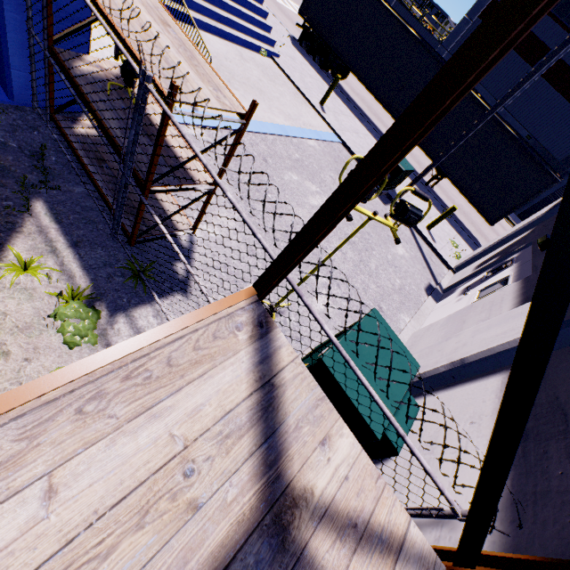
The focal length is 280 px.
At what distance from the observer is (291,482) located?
1.27m

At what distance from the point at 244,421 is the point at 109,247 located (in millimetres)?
3492

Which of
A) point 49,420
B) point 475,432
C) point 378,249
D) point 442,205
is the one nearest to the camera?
point 49,420

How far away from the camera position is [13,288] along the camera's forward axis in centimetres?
299

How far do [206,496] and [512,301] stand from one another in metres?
5.15

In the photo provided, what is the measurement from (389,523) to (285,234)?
17.1 ft

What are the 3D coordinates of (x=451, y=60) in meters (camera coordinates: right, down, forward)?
(0.50, -0.67, 0.85)

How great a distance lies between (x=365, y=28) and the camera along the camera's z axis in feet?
45.7

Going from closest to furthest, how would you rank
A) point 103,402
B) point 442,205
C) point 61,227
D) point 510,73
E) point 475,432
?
point 103,402, point 475,432, point 61,227, point 442,205, point 510,73

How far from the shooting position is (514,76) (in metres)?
26.0

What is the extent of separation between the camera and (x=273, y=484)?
1229 mm

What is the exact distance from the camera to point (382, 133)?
1689cm

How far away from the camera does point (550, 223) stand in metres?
7.48

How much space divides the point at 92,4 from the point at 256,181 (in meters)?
4.10

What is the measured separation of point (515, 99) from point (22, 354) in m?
38.0

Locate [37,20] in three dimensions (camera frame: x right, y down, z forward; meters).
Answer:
(-3.13, -3.35, 3.61)

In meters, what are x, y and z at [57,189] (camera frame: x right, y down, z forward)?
(-3.07, -1.29, 3.84)

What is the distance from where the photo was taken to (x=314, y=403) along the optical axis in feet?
5.11

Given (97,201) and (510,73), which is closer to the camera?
(97,201)

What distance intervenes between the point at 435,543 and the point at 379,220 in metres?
2.70

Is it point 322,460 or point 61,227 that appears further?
point 61,227

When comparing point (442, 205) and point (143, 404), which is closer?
point (143, 404)

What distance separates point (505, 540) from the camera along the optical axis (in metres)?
1.53
